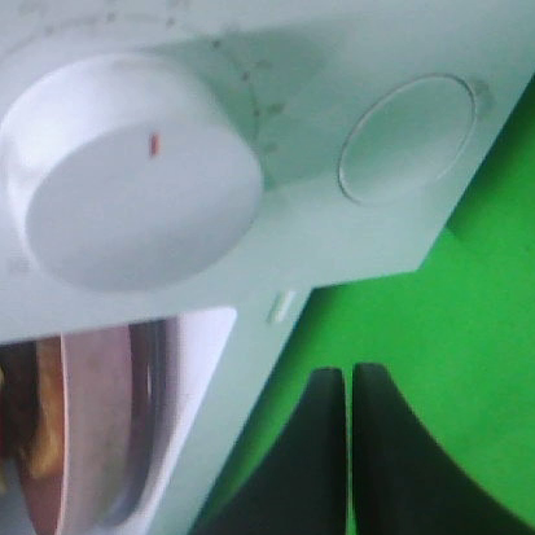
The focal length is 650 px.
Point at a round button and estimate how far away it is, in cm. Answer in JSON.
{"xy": [407, 140], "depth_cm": 13.3}
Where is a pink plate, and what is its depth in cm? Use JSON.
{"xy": [96, 389], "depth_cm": 24.7}
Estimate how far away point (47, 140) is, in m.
0.08
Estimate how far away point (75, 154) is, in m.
0.08
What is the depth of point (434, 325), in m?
0.20
